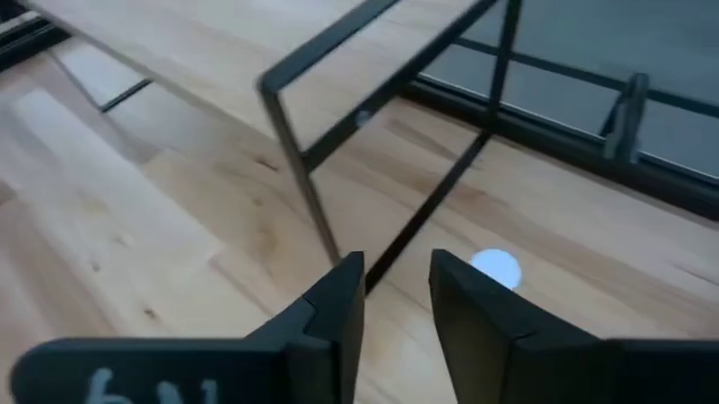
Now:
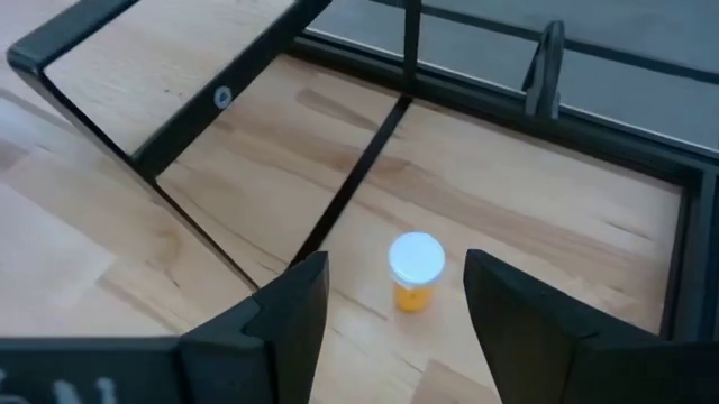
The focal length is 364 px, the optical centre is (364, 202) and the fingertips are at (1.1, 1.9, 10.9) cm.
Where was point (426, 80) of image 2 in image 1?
[507, 119]
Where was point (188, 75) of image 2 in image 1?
[339, 99]
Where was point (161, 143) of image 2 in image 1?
[319, 146]
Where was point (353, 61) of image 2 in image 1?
[440, 97]
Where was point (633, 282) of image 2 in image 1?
[705, 329]
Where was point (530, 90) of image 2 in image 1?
[610, 135]
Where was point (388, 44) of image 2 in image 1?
[473, 85]
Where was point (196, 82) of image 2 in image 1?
[346, 104]
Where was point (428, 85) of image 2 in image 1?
[509, 124]
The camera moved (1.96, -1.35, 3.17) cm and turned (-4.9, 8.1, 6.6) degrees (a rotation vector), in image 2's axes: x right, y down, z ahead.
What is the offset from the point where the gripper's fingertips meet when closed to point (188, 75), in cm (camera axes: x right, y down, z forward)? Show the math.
In image 1: (339, 99)
Lens distortion: small
Corrected for the turn = (339, 99) rotated by (4.9, -8.1, -6.6) degrees = (271, 69)
Disparity in x = 271 - 188 = 83 px
Pixels from centre = 271 - 364 = -93 px
Depth = (focal length * move right - pixels from centre * move ahead) / disparity = (364 * 1.96 - (-93) * 3.17) / 83 = (713.44 - (-294.81)) / 83 = 1008.25 / 83 = 12.1 cm
Right of the camera = (x - centre x) * depth / focal length = (188 - 364) * 12.1 / 364 = -5.9 cm
Down from the camera = (y - centre y) * depth / focal length = (75 - 202) * 12.1 / 364 = -4.2 cm
From the fingertips = (right, down, depth) - fingertips = (-5.9, -4.2, 12.1) - (1.1, 1.9, 10.9) = (-7.0, -6.1, 1.2) cm
Is that point where the fingertips would close? no
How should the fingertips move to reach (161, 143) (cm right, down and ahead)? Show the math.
In image 1: (319, 146)
Lens distortion: small
Corrected for the turn = (319, 146) rotated by (4.9, -8.1, -6.6) degrees = (256, 120)
Disparity in x = 256 - 161 = 95 px
Pixels from centre = 256 - 364 = -108 px
Depth = (focal length * move right - pixels from centre * move ahead) / disparity = (364 * 1.96 - (-108) * 3.17) / 95 = (713.44 - (-342.36)) / 95 = 1055.8 / 95 = 11.1 cm
Right of the camera = (x - centre x) * depth / focal length = (161 - 364) * 11.1 / 364 = -6.2 cm
Down from the camera = (y - centre y) * depth / focal length = (143 - 202) * 11.1 / 364 = -1.8 cm
From the fingertips = (right, down, depth) - fingertips = (-6.2, -1.8, 11.1) - (1.1, 1.9, 10.9) = (-7.3, -3.7, 0.2) cm
Is that point where the fingertips would close? no
